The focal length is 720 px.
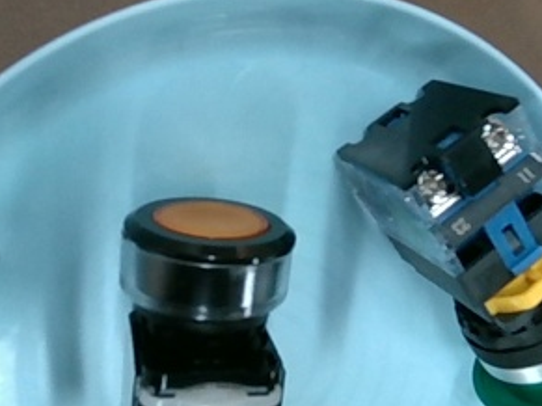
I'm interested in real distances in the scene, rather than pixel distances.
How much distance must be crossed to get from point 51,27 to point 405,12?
7.2 cm

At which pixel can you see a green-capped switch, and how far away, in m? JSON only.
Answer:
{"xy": [496, 254], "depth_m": 0.148}

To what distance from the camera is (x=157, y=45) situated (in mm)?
145

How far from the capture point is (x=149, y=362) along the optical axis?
13.5 cm

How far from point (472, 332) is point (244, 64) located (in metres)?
0.080

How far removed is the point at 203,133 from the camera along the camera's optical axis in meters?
0.159

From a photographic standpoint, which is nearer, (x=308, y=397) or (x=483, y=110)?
(x=483, y=110)

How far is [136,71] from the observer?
5.81 inches

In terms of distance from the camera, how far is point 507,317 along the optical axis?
0.506 ft

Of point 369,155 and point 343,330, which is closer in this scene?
point 369,155

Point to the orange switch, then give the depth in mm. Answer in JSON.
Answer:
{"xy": [202, 338], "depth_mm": 139}

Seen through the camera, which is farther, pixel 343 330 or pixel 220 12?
pixel 343 330

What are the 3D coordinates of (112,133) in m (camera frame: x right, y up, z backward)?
(-0.034, 0.015, -0.153)

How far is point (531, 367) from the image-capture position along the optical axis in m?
0.166

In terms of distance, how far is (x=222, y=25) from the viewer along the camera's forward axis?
146 mm

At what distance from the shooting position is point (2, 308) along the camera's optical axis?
159 mm

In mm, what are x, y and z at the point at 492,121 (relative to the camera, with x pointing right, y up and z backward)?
(43, 16, -142)

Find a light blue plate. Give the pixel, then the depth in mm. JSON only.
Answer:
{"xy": [13, 263], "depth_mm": 157}

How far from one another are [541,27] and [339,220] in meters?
0.068
